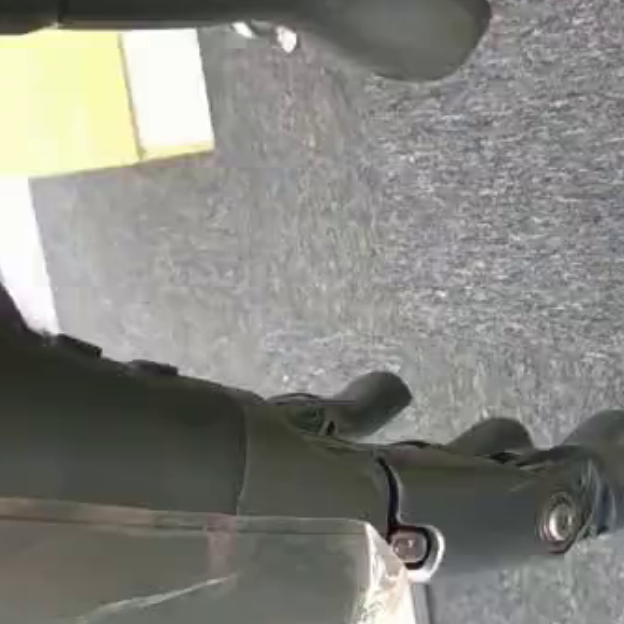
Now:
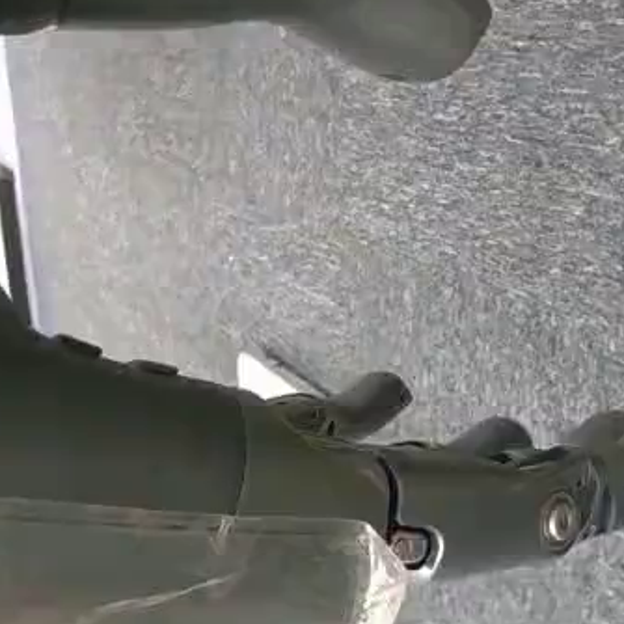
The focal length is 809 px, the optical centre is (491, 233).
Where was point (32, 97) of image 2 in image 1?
[67, 257]
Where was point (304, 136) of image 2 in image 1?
[347, 240]
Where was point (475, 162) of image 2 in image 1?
[530, 231]
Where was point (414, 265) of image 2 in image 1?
[480, 348]
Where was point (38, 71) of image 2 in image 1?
[71, 231]
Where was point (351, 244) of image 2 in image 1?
[410, 340]
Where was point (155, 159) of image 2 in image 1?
[196, 293]
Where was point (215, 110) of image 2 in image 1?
[252, 233]
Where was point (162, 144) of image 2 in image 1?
[202, 276]
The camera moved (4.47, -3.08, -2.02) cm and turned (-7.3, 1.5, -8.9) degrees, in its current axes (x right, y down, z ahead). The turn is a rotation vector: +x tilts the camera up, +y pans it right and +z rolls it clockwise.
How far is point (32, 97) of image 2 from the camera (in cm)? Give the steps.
Match in image 1: (67, 257)
Lens distortion: small
Without the rotation = (67, 257) rotated by (7.3, -1.5, 8.9) degrees = (45, 84)
Parallax in x = 45 − 32 = 13 px
Pixels from centre = 45 − 491 = -446 px
Depth = (focal length × move right − pixels from centre × move ahead) ÷ parallax = (809 × 4.47 − (-446) × (-2.02)) ÷ 13 = (3616.23 − 900.92) ÷ 13 = 2715.31 ÷ 13 = 208.9 cm
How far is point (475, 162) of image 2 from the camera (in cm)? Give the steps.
Match in image 1: (530, 231)
Lens distortion: small
Without the rotation = (530, 231) rotated by (7.3, -1.5, 8.9) degrees = (517, 132)
Parallax in x = 517 − 475 = 42 px
Pixels from centre = 517 − 491 = 26 px
Depth = (focal length × move right − pixels from centre × move ahead) ÷ parallax = (809 × 4.47 − 26 × (-2.02)) ÷ 42 = (3616.23 − (-52.52)) ÷ 42 = 3668.75 ÷ 42 = 87.4 cm
